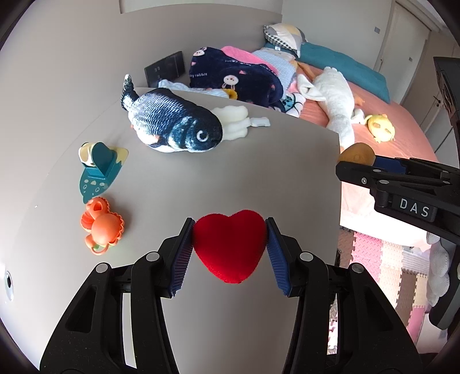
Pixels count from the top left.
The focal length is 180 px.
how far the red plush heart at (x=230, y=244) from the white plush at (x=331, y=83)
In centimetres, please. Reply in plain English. Around 102.8 centimetres, point to point.
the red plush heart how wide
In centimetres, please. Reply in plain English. About 4.3 centimetres, judging by the image.
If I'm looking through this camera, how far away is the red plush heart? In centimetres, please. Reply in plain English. The camera is 9.8 centimetres from the red plush heart.
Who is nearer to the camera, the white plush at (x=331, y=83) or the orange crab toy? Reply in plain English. Should be the orange crab toy.
